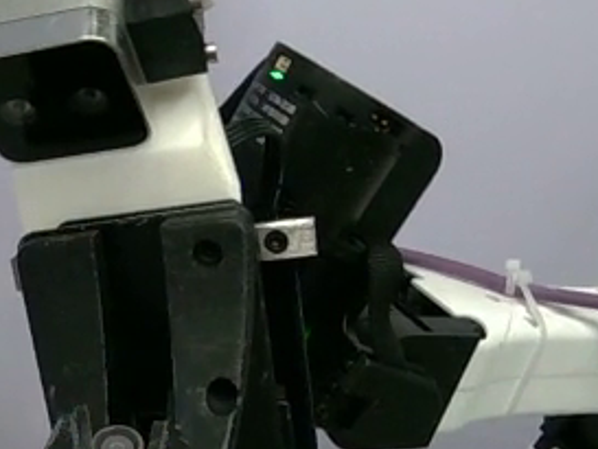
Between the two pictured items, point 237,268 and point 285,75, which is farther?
point 285,75

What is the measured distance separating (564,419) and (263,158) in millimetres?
331

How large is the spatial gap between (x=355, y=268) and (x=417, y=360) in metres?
0.05

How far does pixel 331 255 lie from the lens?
1.020 ft

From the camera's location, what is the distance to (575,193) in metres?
0.75

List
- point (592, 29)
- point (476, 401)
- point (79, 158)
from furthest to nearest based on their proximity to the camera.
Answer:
point (592, 29)
point (476, 401)
point (79, 158)

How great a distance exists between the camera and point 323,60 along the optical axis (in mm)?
716

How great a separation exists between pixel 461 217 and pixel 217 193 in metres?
0.56

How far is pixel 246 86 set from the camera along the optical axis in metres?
0.29

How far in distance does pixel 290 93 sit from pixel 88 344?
0.385 feet

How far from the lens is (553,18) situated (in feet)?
2.34

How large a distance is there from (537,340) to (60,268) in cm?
25.8

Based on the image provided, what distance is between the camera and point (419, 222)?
2.475 ft

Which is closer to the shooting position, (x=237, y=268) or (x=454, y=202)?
(x=237, y=268)

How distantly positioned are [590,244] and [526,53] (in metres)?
0.17

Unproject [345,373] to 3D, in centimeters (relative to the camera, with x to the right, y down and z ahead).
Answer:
(1.6, 5.4, 31.1)

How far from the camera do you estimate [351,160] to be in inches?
11.26

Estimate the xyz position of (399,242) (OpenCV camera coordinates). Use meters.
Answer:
(0.084, 0.016, 0.758)

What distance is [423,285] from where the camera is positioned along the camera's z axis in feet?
1.25

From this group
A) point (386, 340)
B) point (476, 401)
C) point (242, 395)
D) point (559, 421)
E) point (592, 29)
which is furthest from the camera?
point (592, 29)

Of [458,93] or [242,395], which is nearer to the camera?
[242,395]

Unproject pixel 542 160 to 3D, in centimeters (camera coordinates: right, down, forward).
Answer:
(19.3, -4.9, 74.1)

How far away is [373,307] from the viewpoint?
31.0 centimetres
